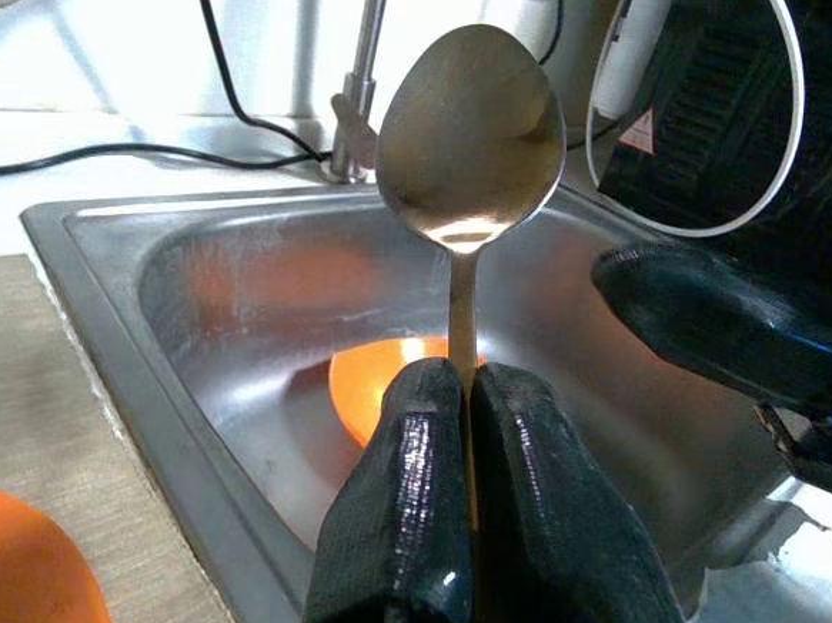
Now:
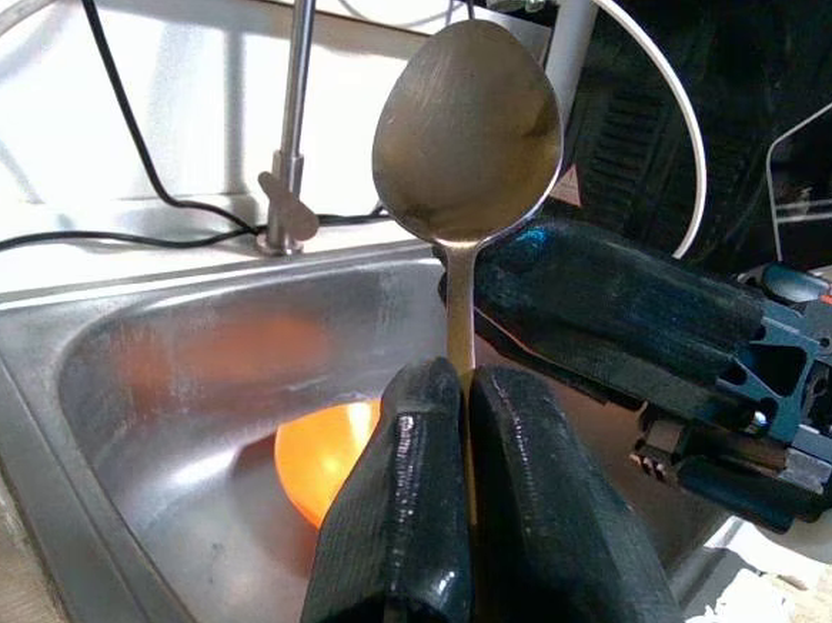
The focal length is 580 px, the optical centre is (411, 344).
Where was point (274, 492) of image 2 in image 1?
[327, 416]
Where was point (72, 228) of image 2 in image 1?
[143, 141]
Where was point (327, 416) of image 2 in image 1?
[378, 349]
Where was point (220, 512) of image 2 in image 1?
[273, 432]
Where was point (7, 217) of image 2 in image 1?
[84, 125]
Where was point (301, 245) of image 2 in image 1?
[366, 174]
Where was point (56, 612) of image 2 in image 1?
[156, 496]
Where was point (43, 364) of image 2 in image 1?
[124, 271]
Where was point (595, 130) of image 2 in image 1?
[677, 72]
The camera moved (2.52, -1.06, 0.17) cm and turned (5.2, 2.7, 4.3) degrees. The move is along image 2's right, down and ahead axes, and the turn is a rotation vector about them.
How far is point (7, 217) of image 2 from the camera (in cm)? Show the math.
Same point in image 1: (84, 125)
Lens distortion: small
With the camera's turn undone = (84, 125) rotated by (-5.2, -2.7, -4.3) degrees = (43, 204)
Shift in x = 43 - 7 = 36 px
Pixels from centre = 43 - 411 = -368 px
Depth = (focal length · move right - pixels from centre · move ahead) / shift = (580 · 2.52 - (-368) · 0.17) / 36 = (1461.6 - (-62.56)) / 36 = 1524.16 / 36 = 42.3 cm
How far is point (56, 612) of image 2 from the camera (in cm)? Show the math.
Same point in image 1: (156, 496)
Lens distortion: small
With the camera's turn undone = (156, 496) rotated by (-5.2, -2.7, -4.3) degrees = (129, 579)
Shift in x = 129 - 56 = 73 px
Pixels from centre = 129 - 411 = -282 px
Depth = (focal length · move right - pixels from centre · move ahead) / shift = (580 · 2.52 - (-282) · 0.17) / 73 = (1461.6 - (-47.94)) / 73 = 1509.54 / 73 = 20.7 cm
